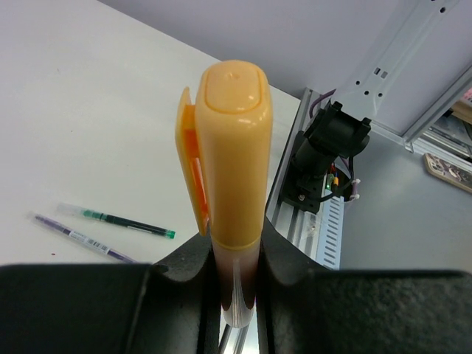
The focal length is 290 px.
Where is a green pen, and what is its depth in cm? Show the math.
Location: (69, 209)
Edges: (57, 206), (174, 234)
Size in pixels = sqrt((174 - 57)**2 + (234 - 206)**2) = 120 px
Actual size ~ 14.3 cm
Distance = focal length * actual size / size in pixels = 290 * 14.3 / 120 = 34.6 cm
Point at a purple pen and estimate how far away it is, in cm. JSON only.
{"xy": [46, 221], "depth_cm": 32.8}
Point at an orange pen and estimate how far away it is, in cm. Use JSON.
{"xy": [223, 132], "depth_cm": 5.5}
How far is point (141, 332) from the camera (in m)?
0.04
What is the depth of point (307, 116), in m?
0.66
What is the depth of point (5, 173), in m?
0.35
